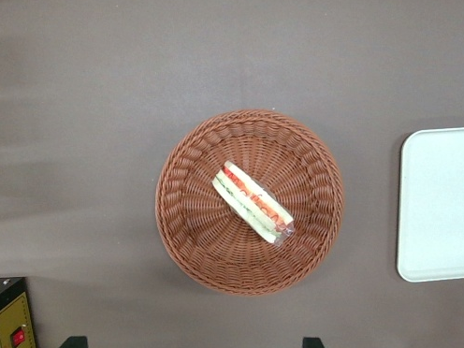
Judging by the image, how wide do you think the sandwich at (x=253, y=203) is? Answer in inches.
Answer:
That'd be about 2.0 in.
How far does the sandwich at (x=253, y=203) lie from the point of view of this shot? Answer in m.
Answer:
The sandwich at (x=253, y=203) sits about 0.522 m away.
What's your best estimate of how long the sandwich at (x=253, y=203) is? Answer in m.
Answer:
0.146 m end to end.
